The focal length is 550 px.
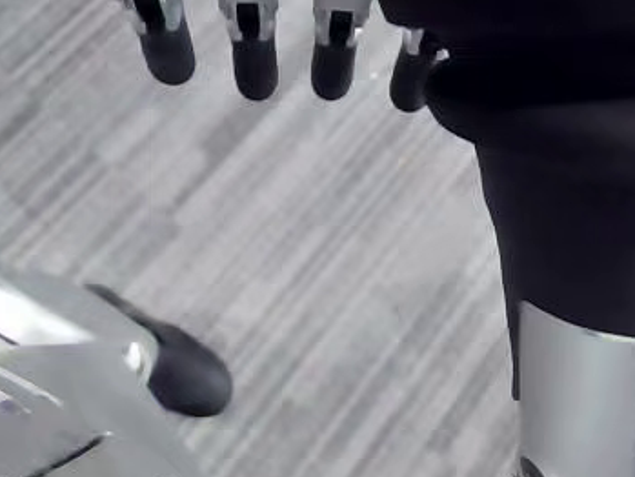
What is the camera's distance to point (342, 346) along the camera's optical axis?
689 millimetres

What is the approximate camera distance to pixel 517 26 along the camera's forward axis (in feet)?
0.260

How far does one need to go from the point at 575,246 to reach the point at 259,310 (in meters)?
0.578

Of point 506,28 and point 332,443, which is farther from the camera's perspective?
point 332,443

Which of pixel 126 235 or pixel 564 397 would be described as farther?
pixel 126 235

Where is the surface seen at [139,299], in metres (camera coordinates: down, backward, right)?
(0.068, -0.612, -0.201)

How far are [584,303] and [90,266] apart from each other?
22.67 inches

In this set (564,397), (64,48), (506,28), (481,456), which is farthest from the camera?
(481,456)

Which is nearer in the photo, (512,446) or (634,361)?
(634,361)

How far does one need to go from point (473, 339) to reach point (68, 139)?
0.563 meters

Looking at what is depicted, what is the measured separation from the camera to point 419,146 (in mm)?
724

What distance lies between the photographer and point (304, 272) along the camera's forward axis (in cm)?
67.5

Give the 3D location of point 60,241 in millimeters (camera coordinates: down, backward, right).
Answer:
(3, -586, -280)

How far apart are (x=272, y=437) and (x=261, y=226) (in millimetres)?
252

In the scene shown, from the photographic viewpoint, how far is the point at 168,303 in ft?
2.043

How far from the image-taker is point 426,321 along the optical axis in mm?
724

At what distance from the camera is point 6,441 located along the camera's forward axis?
0.793 ft

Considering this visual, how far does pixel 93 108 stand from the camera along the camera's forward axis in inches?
23.54

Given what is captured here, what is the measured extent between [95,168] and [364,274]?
0.347 metres

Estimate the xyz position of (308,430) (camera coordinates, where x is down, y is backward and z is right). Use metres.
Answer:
(0.232, -0.674, -0.012)

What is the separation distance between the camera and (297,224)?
67.2 centimetres

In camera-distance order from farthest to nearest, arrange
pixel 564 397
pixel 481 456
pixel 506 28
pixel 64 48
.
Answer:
pixel 481 456
pixel 64 48
pixel 564 397
pixel 506 28

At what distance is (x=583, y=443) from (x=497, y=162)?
110 mm
